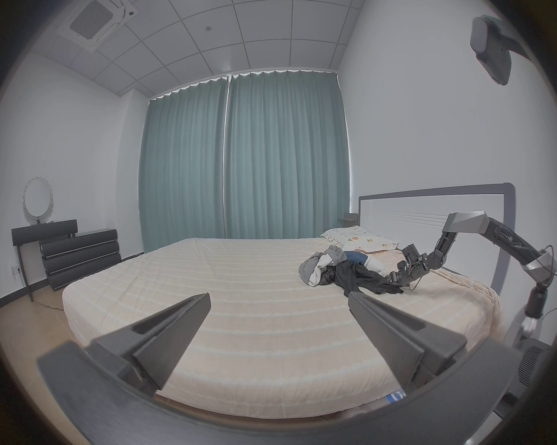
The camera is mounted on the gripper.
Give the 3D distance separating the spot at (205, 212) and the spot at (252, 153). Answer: about 1.0 m
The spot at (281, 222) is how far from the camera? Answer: about 2.0 m
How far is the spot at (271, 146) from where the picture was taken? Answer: about 1.9 m
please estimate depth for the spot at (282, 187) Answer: about 1.9 m
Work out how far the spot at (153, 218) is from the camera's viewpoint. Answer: about 2.0 m
